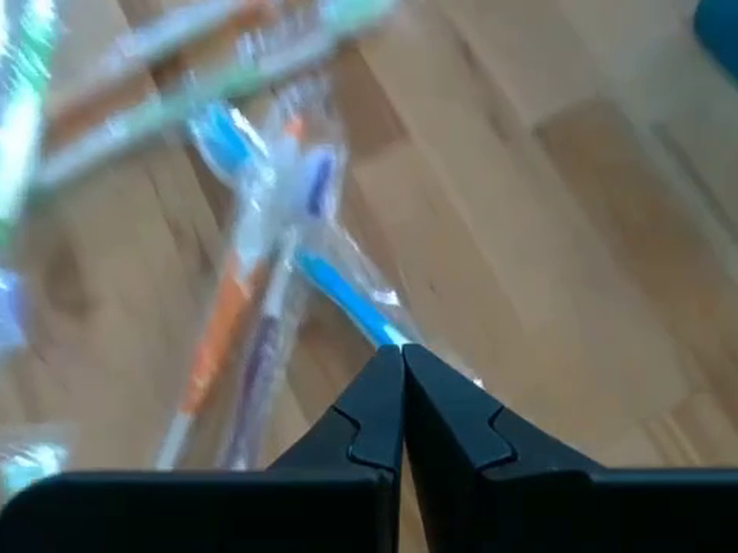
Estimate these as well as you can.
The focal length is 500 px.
Point (454, 94) is at a depth of 20.8 centimeters.
For point (698, 94) versus point (585, 390), the deeper object is point (698, 94).
Measured from the camera, point (425, 152) is 20.1 centimeters away.
The distance separating point (163, 304) and point (425, 152) is roughly 11.9 centimeters.
From where the picture was taken, point (120, 261) is about 19.4 centimeters away.
